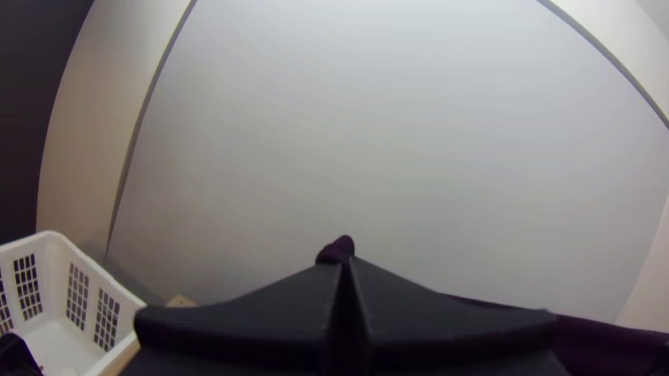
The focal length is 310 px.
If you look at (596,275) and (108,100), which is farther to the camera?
(108,100)

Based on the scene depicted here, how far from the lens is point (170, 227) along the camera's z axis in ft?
2.762

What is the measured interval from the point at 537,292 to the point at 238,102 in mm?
1036

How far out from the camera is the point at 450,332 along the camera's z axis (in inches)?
1.60

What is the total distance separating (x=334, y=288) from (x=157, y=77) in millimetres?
1006

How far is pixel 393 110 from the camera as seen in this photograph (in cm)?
74.7

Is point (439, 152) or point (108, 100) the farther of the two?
point (108, 100)

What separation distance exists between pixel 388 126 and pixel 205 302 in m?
0.745

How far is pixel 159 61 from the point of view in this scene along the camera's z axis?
80.8 centimetres

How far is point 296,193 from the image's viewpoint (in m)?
0.792

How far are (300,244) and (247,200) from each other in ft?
0.608

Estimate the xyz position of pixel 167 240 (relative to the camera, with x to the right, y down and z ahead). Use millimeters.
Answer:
(-519, 164, 846)

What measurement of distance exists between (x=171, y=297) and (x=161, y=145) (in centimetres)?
48.6

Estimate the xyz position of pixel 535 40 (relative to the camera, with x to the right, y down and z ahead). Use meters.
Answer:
(0.584, -0.432, 0.680)

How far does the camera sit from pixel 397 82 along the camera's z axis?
2.425ft

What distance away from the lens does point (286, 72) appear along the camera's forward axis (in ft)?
2.519

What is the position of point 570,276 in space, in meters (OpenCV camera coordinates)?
(0.743, 0.282, 0.729)

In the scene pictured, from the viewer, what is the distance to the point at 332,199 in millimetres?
784

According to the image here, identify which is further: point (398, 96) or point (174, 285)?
point (174, 285)

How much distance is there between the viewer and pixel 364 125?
0.759 metres

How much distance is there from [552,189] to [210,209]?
0.978 metres
